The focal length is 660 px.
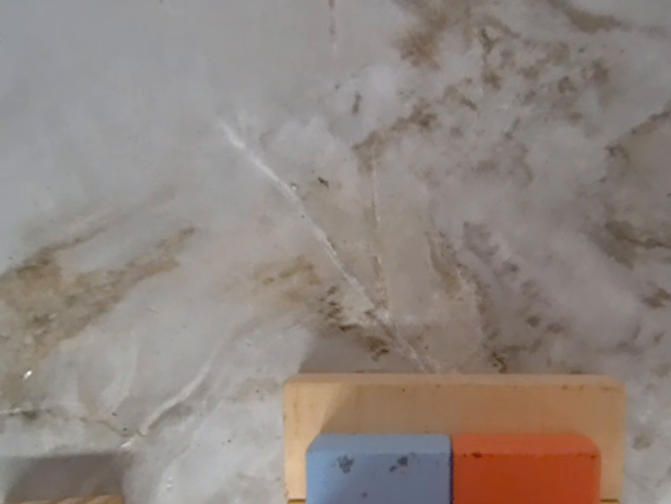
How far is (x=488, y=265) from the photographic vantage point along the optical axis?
15.2 cm

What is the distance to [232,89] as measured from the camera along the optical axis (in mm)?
163

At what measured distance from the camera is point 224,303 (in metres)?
0.162

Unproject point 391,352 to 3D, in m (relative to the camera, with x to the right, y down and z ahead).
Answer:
(0.014, 0.023, 0.155)

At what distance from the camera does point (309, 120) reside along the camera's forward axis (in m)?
0.160

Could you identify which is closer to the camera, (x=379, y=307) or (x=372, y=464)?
(x=372, y=464)

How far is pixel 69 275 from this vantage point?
168mm

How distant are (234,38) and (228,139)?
0.068 feet

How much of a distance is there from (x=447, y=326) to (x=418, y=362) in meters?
0.011

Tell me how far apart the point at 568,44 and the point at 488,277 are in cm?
5.2

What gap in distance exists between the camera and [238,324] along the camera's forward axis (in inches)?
6.35

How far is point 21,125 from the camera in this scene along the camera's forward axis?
17.0cm

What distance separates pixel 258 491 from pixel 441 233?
7.3cm

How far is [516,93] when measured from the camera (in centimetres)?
15.3

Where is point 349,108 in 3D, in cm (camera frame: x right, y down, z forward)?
(0.5, -3.0, 15.9)
